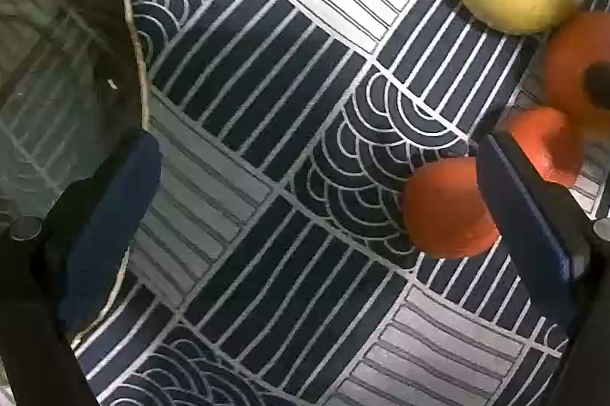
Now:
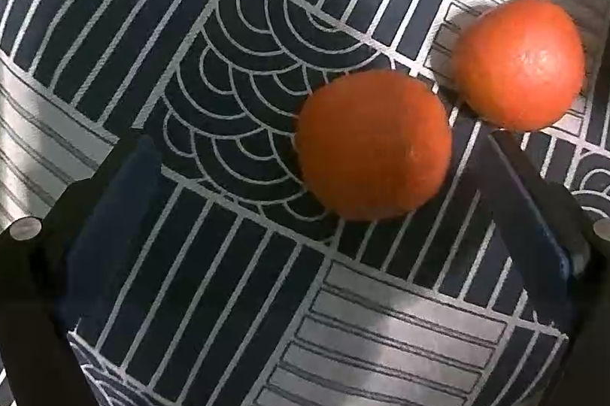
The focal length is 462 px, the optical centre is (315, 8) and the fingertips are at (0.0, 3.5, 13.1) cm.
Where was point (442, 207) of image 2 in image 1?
[490, 253]
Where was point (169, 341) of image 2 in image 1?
[284, 339]
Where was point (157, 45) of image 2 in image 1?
[308, 116]
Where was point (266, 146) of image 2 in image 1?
[376, 198]
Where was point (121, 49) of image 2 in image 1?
[280, 115]
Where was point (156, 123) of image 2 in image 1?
[303, 174]
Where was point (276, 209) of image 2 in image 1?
[378, 244]
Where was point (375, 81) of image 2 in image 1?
[458, 161]
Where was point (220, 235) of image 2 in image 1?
[334, 260]
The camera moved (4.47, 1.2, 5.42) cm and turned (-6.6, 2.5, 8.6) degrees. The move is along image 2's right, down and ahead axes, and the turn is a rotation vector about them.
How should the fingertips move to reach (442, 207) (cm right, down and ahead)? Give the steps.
Same point in image 1: (490, 253)
Lens distortion: too large to triangulate
Depth ~ 14.6 cm
Right of the camera ~ 4.4 cm
Down from the camera ~ 6.9 cm
From the fingertips = (right, down, depth) - fingertips = (4.4, 6.9, 14.6) - (0.0, 3.5, 13.1) = (4.4, 3.4, 1.5) cm
Would the fingertips close on that exact spot? no
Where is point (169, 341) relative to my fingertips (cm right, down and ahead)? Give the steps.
Same point in image 1: (284, 339)
Lens distortion: too large to triangulate
Depth ~ 11.3 cm
Right of the camera ~ -4.6 cm
Down from the camera ~ 10.6 cm
From the fingertips = (right, down, depth) - fingertips = (-4.6, 10.6, 11.3) - (0.0, 3.5, 13.1) = (-4.6, 7.1, -1.8) cm
Would the fingertips close on that exact spot? no
